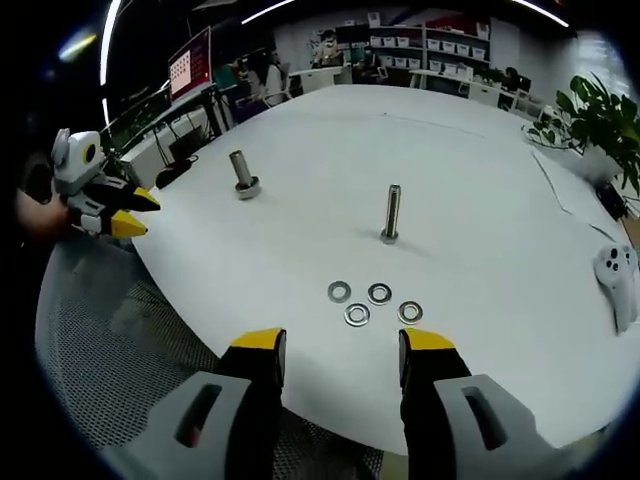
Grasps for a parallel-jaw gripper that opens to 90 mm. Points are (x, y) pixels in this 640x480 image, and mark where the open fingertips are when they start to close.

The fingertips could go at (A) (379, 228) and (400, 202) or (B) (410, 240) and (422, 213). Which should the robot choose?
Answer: A

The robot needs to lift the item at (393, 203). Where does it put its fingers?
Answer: [[370, 224], [412, 207]]

